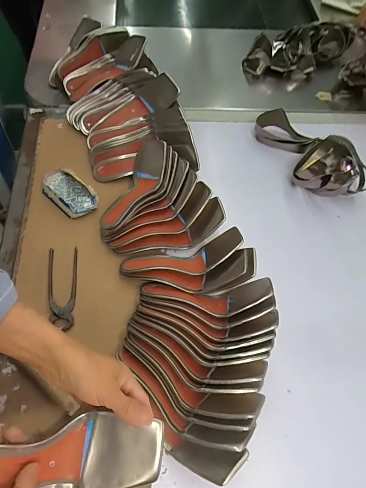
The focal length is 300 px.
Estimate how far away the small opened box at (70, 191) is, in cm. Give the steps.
Endpoints: (48, 173), (91, 212)
Real size ≈ 12.5 cm
Size in the image = √((91 − 48)² + (212 − 173)²) = 58 px
Distance from the camera = focal length × real size / size in the image = 300 × 12.5 / 58 = 64.7 cm
